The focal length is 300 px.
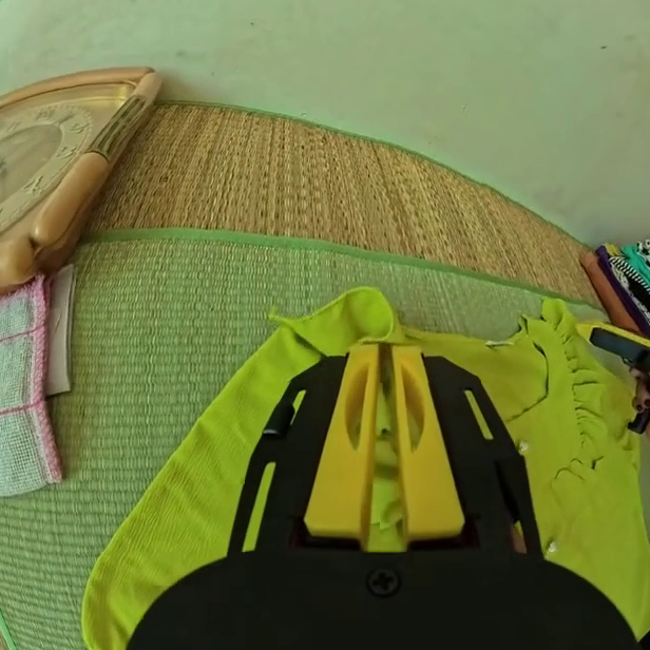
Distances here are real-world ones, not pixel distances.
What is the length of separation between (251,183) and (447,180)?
1.591 feet

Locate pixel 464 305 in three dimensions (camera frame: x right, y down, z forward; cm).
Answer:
(23.0, -3.6, 45.6)

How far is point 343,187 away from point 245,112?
283mm

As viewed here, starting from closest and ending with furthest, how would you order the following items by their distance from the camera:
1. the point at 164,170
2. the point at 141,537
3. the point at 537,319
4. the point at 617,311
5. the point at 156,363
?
the point at 141,537 → the point at 156,363 → the point at 164,170 → the point at 537,319 → the point at 617,311

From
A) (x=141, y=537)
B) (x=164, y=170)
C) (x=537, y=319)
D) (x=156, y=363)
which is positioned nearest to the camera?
(x=141, y=537)

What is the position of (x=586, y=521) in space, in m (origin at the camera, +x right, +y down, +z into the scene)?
(0.459, 0.352, 0.314)

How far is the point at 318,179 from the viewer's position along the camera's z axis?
0.483 m

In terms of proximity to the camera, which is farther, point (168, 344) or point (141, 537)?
point (168, 344)

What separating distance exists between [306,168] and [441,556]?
550mm

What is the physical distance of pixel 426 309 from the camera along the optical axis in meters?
0.424

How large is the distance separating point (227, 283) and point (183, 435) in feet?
0.574

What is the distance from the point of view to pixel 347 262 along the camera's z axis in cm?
41.2

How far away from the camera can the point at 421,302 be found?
42.6 centimetres

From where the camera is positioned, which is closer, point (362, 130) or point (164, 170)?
point (164, 170)

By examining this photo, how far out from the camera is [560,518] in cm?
30.8

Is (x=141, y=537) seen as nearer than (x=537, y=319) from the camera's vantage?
Yes

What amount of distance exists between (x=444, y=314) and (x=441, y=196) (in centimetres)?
33.3

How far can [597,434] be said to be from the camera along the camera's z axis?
16.26 inches

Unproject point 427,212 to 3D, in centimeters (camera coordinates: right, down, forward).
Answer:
(19.8, -23.0, 55.0)

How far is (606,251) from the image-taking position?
0.724 m

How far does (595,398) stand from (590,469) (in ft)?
0.528

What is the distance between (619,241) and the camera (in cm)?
91.9

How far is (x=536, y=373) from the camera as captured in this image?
0.441m
